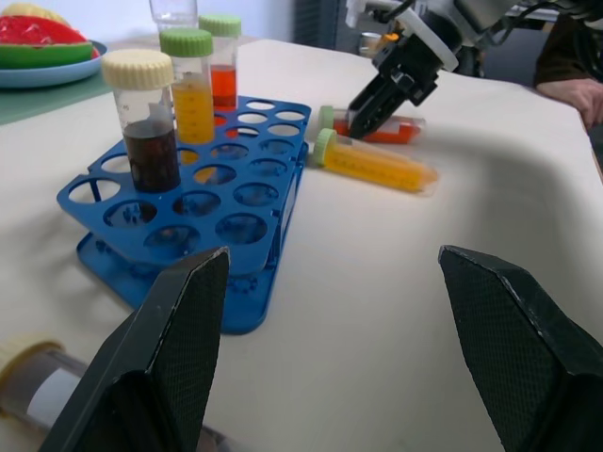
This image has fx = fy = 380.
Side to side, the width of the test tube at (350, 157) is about 3.1 centimetres.
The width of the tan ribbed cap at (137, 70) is 3.5 centimetres.
